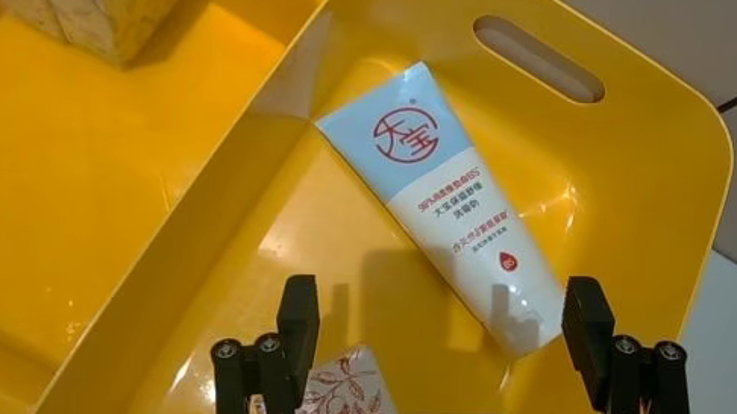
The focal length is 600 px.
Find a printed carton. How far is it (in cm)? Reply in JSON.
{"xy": [338, 393], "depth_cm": 32.6}
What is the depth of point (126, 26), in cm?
30.4
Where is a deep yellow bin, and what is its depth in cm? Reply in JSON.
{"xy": [677, 109], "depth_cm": 30.1}
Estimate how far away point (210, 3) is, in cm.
36.4
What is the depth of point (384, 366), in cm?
34.4
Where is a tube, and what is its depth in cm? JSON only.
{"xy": [445, 207], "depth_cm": 34.4}
